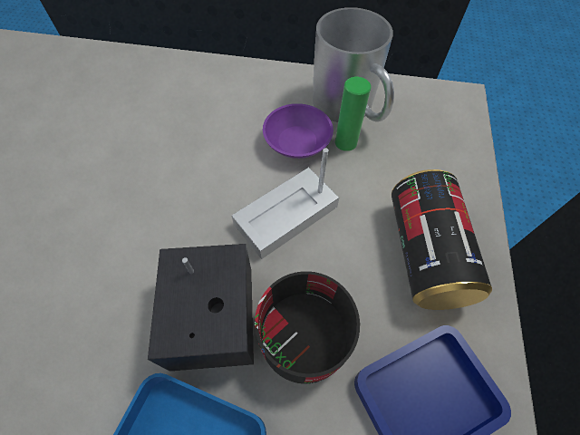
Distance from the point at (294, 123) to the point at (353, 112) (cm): 9
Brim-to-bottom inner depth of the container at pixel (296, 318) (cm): 5
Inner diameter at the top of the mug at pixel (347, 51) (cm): 8
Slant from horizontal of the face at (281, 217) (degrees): 0
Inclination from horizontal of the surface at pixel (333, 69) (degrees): 89
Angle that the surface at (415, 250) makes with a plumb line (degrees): 27
